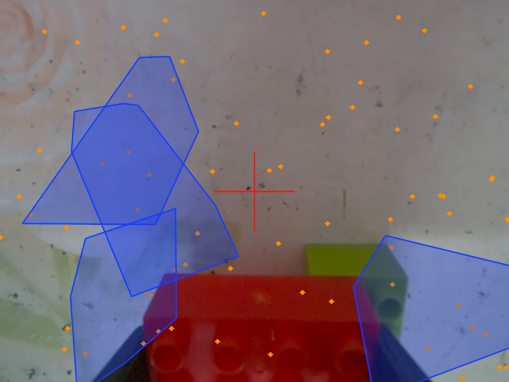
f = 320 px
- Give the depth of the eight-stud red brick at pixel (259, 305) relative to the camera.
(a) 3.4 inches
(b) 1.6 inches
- (a) 3.4 inches
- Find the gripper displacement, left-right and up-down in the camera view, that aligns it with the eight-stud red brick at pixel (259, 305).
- 0.0 inches left, then 0.6 inches up
